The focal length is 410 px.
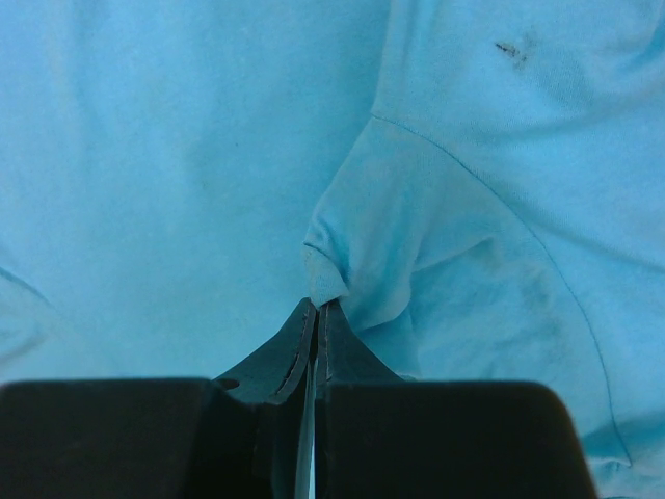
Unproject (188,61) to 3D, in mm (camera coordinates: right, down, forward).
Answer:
(-55, -71, 153)

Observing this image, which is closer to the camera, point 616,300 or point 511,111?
point 511,111

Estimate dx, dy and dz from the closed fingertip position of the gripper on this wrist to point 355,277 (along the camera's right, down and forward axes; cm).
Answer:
(1.3, -1.0, 0.9)

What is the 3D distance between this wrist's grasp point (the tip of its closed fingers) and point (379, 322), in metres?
0.032

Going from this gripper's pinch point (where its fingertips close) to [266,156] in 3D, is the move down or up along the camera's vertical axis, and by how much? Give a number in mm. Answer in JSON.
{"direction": "up", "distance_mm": 57}

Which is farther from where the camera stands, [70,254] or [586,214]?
[70,254]

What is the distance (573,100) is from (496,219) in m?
0.047

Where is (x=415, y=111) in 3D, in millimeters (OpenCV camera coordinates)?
(29, -50, 147)

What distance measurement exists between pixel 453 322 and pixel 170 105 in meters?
0.145

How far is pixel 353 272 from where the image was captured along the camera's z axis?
158 mm

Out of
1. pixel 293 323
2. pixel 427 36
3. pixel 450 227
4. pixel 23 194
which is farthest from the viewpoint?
pixel 23 194

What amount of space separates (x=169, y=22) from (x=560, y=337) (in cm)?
19.6

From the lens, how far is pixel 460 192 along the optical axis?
156 millimetres

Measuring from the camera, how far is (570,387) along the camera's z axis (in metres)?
0.176

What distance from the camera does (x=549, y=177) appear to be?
147mm

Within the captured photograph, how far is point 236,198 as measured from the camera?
0.171 metres

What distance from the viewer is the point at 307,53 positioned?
14.6 centimetres

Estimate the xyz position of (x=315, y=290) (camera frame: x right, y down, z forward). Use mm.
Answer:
(-7, 14, 151)

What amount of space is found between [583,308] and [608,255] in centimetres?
2.4

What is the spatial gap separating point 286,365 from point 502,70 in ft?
0.392

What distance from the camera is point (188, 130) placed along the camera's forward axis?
16.3 centimetres

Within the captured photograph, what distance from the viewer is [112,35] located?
153 mm

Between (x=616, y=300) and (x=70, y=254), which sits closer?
(x=616, y=300)

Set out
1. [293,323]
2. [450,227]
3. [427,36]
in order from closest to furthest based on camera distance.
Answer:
[293,323] → [427,36] → [450,227]

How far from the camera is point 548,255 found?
6.29 inches

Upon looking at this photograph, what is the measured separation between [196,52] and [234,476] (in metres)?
0.152

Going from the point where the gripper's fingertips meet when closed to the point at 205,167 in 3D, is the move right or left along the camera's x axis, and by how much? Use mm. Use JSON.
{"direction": "left", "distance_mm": 48}
